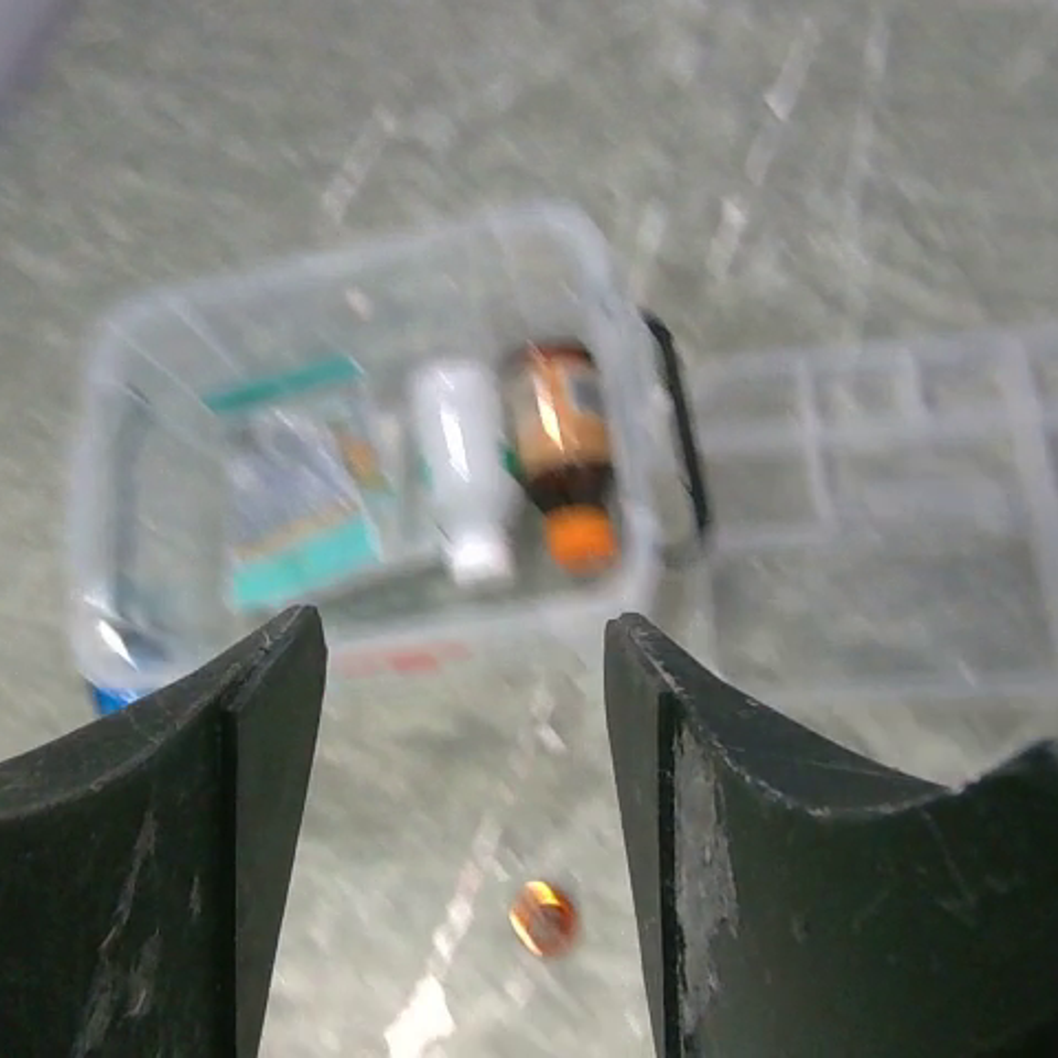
[request] Looking at this photo, what's the depth of the white bottle?
A) 400 mm
B) 248 mm
[reply] A)
[request] How wide does the white bottle measure?
A) 36 mm
B) 75 mm
C) 157 mm
D) 17 mm
[reply] A)
[request] Need the white bottle's length.
A) 108 mm
B) 58 mm
[reply] A)
